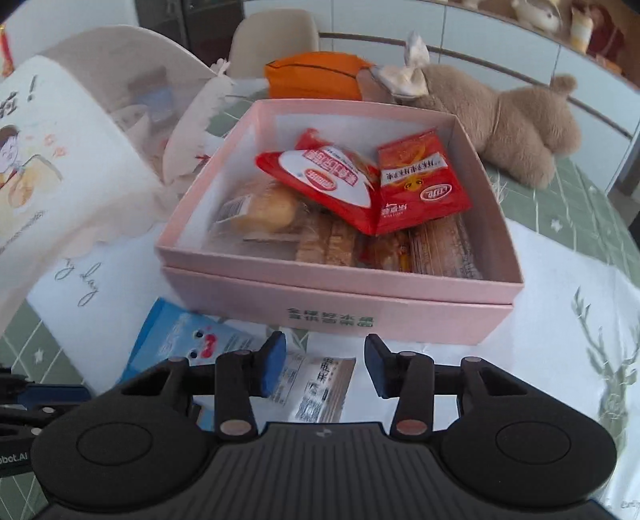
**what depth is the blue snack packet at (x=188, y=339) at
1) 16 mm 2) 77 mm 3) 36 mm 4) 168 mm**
4

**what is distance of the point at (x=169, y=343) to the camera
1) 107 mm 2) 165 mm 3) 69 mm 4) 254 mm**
2

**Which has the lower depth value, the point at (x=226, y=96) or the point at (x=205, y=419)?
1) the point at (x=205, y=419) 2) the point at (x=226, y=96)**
1

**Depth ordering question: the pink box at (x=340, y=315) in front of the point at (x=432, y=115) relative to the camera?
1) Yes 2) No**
1

